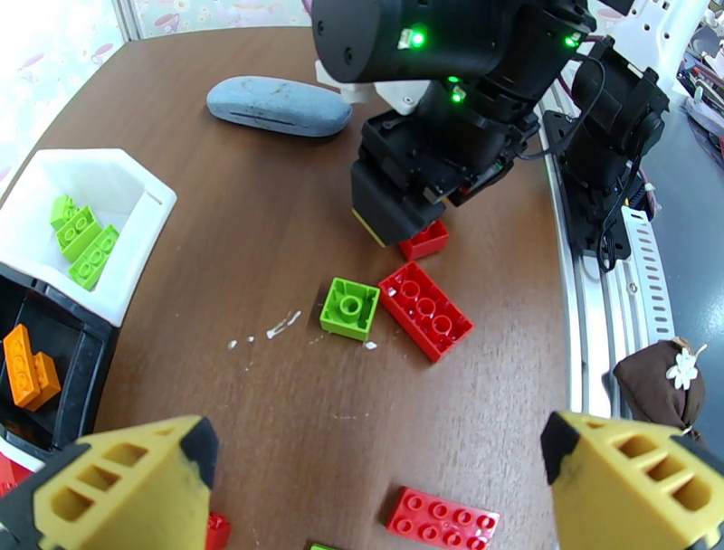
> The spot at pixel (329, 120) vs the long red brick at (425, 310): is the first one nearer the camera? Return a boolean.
False
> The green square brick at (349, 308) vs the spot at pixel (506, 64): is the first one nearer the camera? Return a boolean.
False
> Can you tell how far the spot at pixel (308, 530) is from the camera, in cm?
About 19.0 cm.
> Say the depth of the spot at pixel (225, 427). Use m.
About 0.222 m.
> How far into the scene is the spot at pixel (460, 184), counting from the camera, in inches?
About 8.0 in.
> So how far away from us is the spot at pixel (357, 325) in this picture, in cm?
About 25.3 cm.
